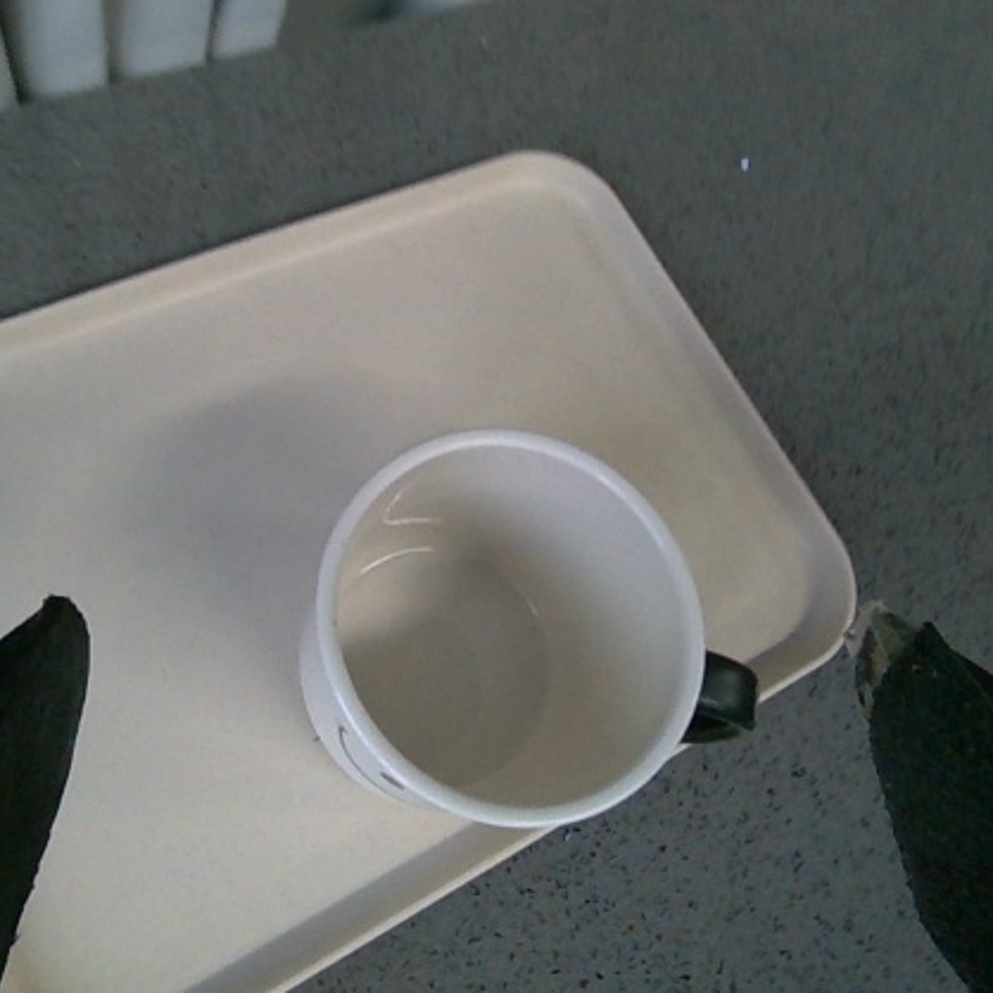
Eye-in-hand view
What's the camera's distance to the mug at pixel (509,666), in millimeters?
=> The estimated depth of the mug at pixel (509,666) from the camera is 302mm.
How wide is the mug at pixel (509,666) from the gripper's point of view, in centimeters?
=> For the mug at pixel (509,666), the width is 11.0cm.
